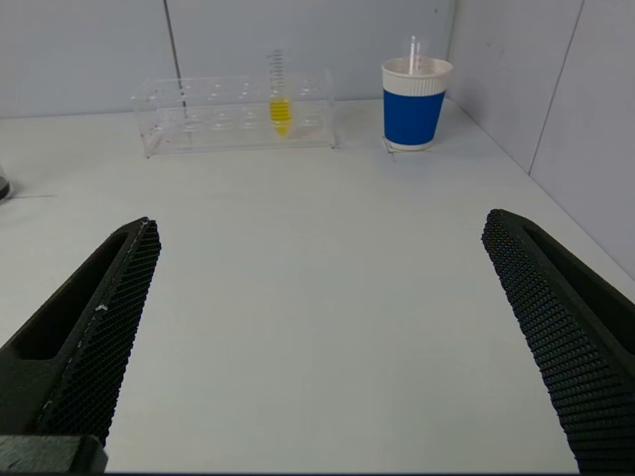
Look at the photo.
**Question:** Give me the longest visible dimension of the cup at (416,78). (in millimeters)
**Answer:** 107 millimetres

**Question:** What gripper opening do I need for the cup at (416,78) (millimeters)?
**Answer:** 63 millimetres

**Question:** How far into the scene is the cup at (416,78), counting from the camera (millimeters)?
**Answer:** 455 millimetres

